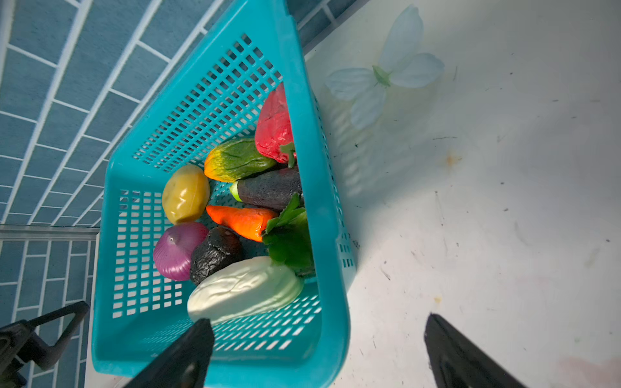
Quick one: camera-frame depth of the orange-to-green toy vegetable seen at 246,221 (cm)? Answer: 22.8 centimeters, roughly.
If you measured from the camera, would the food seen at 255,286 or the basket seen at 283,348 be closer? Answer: The closer one is the basket.
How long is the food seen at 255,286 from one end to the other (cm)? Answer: close to 10.9 centimeters
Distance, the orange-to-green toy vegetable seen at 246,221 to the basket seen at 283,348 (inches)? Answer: That's roughly 5.0 inches.
